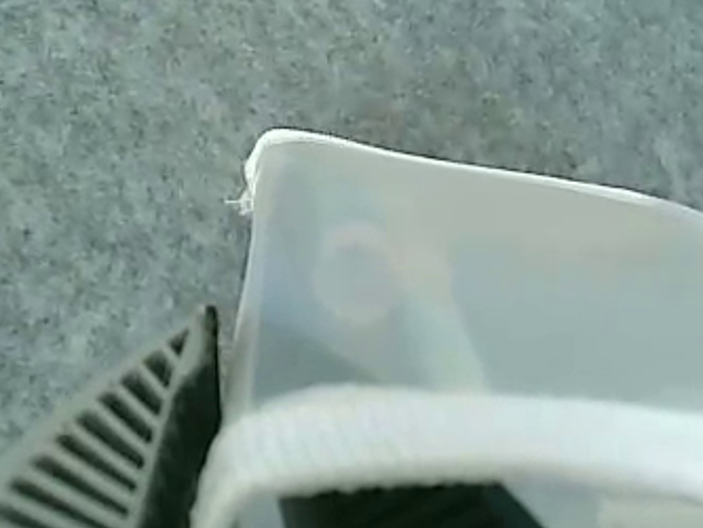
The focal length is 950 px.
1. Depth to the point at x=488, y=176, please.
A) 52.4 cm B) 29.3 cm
B
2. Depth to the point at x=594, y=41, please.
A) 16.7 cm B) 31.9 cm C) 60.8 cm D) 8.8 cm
B
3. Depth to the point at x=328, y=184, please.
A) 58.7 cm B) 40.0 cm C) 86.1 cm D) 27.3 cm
D
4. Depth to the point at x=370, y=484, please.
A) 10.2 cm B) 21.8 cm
A
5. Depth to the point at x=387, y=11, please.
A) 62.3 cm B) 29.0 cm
B
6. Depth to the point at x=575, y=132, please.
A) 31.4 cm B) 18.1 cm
A
